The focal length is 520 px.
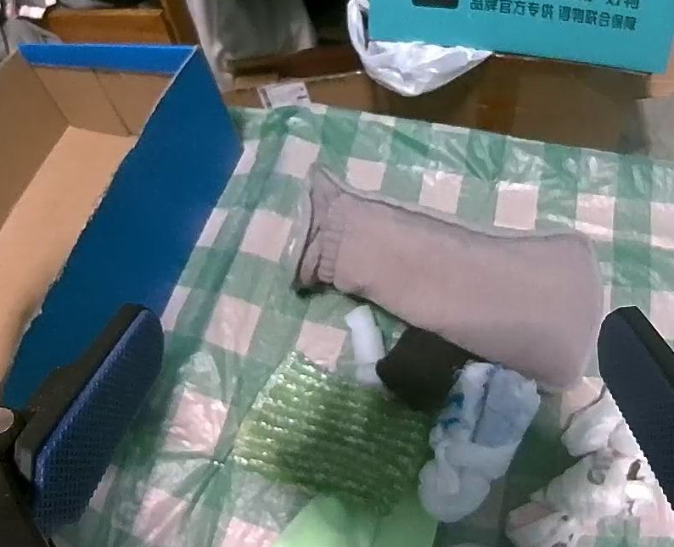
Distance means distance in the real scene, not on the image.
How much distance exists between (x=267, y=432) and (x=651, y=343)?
254mm

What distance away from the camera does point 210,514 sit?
288 mm

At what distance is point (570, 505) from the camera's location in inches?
9.60

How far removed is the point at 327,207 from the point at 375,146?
0.357 feet

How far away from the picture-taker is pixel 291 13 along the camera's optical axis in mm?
850

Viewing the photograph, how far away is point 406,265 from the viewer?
29.3 centimetres

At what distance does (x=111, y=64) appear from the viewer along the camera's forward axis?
366 mm

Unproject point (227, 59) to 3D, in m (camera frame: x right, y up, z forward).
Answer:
(-0.195, 0.362, 0.840)

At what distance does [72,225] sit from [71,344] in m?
0.19

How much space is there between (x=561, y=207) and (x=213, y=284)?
255 mm

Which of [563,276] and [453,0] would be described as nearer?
[563,276]

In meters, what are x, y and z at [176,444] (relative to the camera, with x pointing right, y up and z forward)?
(-0.100, -0.111, 0.309)

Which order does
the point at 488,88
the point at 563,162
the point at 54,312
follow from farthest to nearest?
the point at 488,88 → the point at 563,162 → the point at 54,312

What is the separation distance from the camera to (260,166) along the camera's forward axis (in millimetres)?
403

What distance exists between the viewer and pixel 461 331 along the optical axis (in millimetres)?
289

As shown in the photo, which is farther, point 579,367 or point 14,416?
point 579,367

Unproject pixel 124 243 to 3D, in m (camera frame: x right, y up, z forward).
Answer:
(-0.129, 0.014, 0.301)

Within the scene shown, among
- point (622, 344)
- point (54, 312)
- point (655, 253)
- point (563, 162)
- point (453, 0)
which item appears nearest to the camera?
point (622, 344)

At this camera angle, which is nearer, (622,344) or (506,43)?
(622,344)

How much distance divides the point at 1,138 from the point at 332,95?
1.665 feet

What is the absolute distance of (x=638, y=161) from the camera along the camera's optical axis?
347 millimetres

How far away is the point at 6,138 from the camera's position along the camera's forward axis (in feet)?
1.35

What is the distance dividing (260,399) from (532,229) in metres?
0.22
